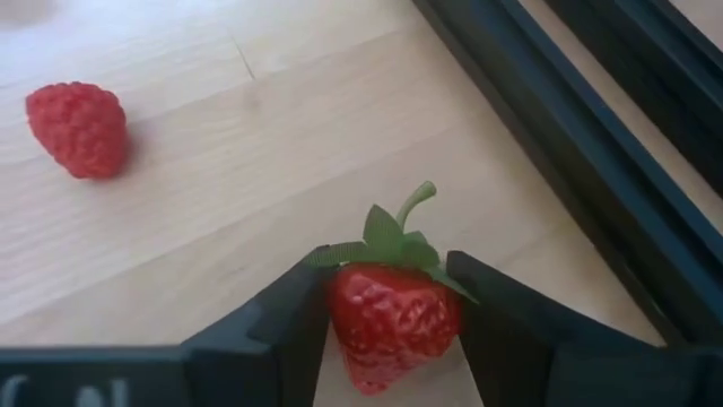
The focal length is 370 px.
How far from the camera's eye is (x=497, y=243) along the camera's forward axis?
0.118m

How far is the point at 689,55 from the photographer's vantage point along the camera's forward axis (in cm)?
13.3

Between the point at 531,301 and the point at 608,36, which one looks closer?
the point at 531,301

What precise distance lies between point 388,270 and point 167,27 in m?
0.122

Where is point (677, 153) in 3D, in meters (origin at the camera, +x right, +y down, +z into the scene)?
(0.115, -0.019, 0.133)

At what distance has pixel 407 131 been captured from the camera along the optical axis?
12.9 cm

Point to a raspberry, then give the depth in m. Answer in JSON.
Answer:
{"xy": [78, 127], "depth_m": 0.104}

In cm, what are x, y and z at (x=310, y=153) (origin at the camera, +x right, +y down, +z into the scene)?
(-1.8, -1.8, 12.3)

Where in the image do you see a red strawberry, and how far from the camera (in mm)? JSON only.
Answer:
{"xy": [394, 322], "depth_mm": 82}

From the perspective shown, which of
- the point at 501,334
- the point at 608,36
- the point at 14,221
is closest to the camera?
the point at 501,334

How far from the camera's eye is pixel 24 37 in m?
0.128

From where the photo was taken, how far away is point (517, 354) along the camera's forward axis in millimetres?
62

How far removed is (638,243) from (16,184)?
19.1cm

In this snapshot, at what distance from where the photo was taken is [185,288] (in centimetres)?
10.6

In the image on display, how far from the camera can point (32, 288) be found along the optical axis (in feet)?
0.336

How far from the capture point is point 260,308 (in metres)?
0.066

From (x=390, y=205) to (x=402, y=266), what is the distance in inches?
1.20

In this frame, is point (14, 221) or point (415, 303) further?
point (14, 221)

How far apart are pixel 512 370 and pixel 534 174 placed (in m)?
0.083
